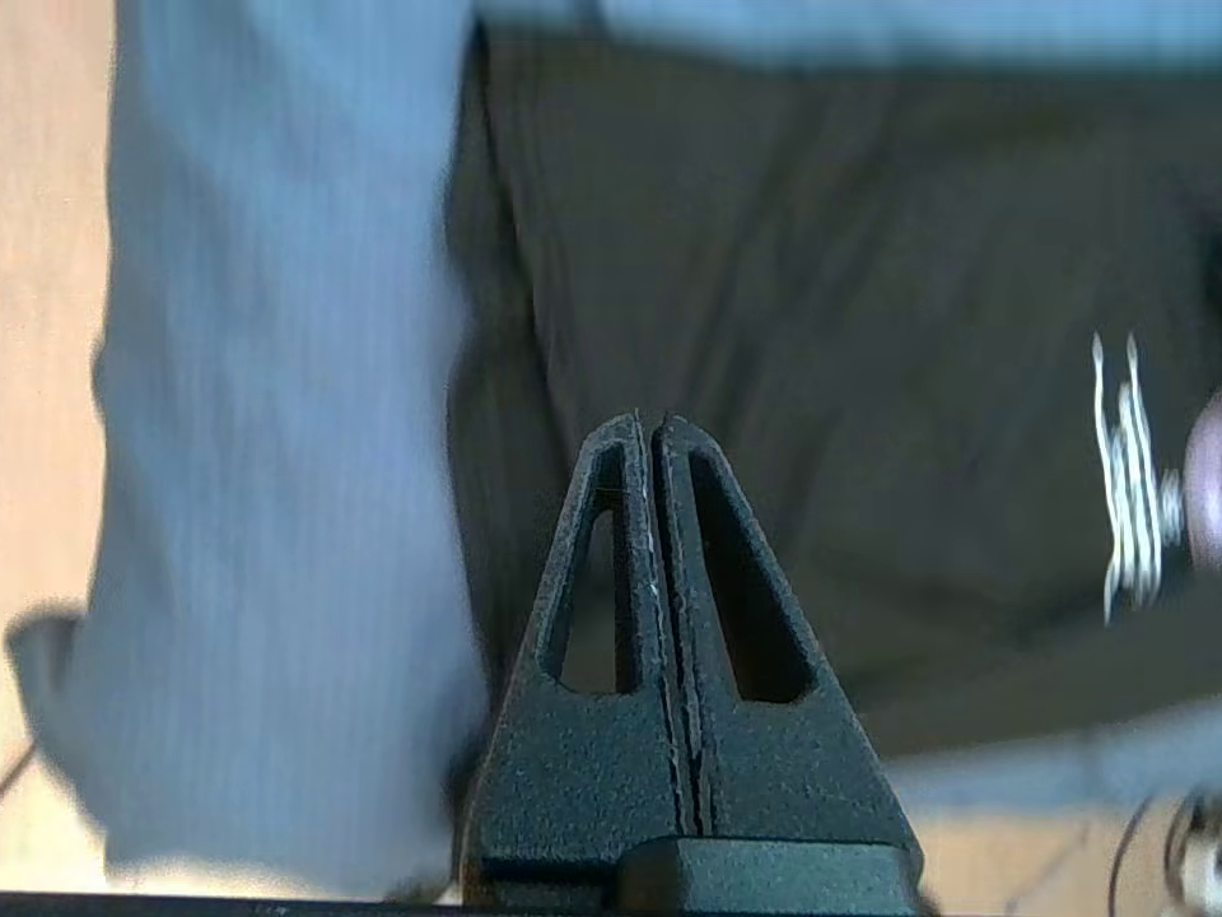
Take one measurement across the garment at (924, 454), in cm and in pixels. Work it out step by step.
Actual size ≈ 29.1 cm
Endpoints: (913, 72), (934, 753)
Size in pixels = √((934 − 913)² + (753 − 72)²) = 681 px
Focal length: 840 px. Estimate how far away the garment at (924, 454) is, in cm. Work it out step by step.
Depth = focal length × actual size / size in pixels = 840 × 29.1 / 681 = 35.9 cm
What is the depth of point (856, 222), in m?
0.343
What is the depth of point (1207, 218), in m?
0.389
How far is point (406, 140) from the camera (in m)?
0.317
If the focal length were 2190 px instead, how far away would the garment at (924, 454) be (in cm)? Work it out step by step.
Depth = focal length × actual size / size in pixels = 2190 × 29.1 / 681 = 93.6 cm
